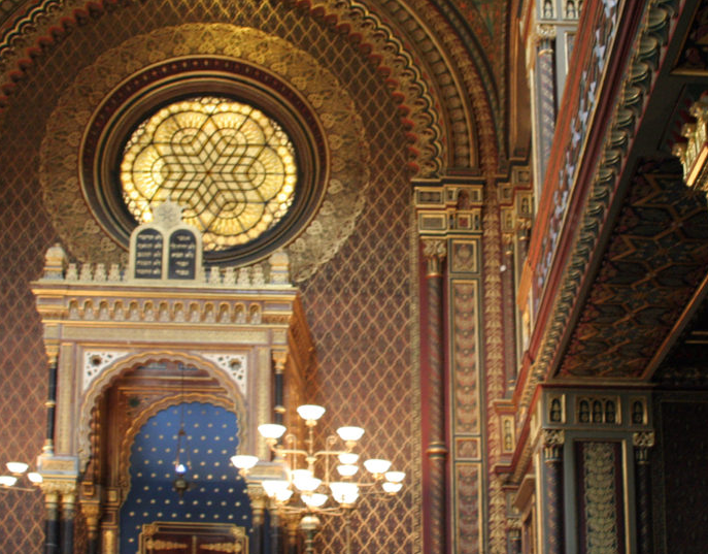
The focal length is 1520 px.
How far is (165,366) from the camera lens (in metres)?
16.2

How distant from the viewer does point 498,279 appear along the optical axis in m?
17.0

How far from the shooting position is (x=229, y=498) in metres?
16.4

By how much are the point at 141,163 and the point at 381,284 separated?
3.23 metres

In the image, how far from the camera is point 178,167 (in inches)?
708

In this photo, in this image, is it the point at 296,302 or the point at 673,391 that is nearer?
the point at 673,391

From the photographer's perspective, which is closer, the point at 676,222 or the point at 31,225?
the point at 676,222

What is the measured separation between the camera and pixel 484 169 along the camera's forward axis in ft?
57.2

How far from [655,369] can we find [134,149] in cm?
817

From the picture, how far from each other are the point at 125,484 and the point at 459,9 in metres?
6.53

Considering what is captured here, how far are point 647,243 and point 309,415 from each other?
4.08 metres

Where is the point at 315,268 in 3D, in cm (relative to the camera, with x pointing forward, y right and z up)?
(1728, -43, 9)

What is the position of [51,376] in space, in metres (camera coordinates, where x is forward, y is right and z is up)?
(14.94, -2.96, -0.97)

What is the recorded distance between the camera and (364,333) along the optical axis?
1714 centimetres

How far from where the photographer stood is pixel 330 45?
17.9 m

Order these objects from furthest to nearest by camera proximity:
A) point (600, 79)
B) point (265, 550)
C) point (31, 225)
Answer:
point (31, 225), point (265, 550), point (600, 79)

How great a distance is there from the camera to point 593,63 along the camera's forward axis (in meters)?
8.26

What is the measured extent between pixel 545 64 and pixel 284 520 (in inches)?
228

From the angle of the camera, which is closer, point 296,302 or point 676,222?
point 676,222

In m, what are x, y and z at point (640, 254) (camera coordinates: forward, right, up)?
(9.30, 1.76, 0.14)

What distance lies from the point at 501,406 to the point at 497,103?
12.1ft

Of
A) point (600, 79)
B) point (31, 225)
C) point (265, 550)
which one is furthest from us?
point (31, 225)

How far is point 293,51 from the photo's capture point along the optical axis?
17858 millimetres
